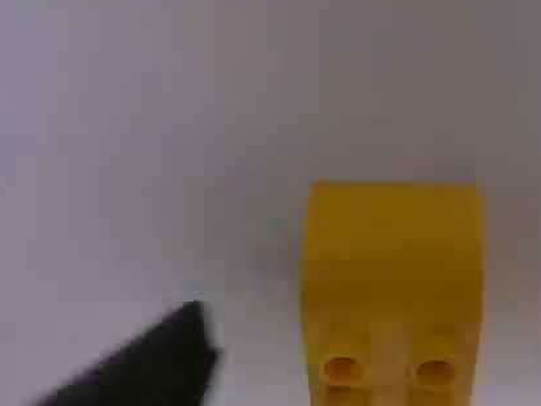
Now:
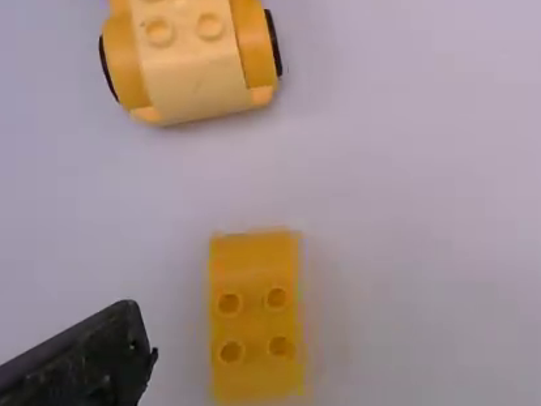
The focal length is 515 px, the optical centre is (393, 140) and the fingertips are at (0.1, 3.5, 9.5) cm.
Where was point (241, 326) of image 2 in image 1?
[365, 396]
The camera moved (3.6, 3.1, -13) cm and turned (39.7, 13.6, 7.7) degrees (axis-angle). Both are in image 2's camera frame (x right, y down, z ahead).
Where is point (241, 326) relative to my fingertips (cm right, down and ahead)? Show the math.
Same point in image 1: (365, 396)
Lens distortion: small
With the camera's turn undone = (365, 396) rotated by (-39.7, -13.6, -7.7) degrees = (242, 1388)
Shift in y = 1388 − 326 = 1062 px
Pixels from centre = 1388 − 140 = 1248 px
Depth = (focal length × move down − pixels from centre × move ahead) ÷ shift = (515 × 3.1 − 1248 × (-13)) ÷ 1062 = (1596.5 − (-16224)) ÷ 1062 = 17820.5 ÷ 1062 = 16.8 cm
Right of the camera = (x − centre x) × depth ÷ focal length = (241 − 393) × 16.8 ÷ 515 = -5.0 cm
Down from the camera = (y − centre y) × depth ÷ focal length = (326 − 140) × 16.8 ÷ 515 = 6.1 cm
From the fingertips = (right, down, depth) − fingertips = (-5.0, 6.1, 16.8) − (0.1, 3.5, 9.5) = (-5.1, 2.6, 7.3) cm
Between the fingers? no
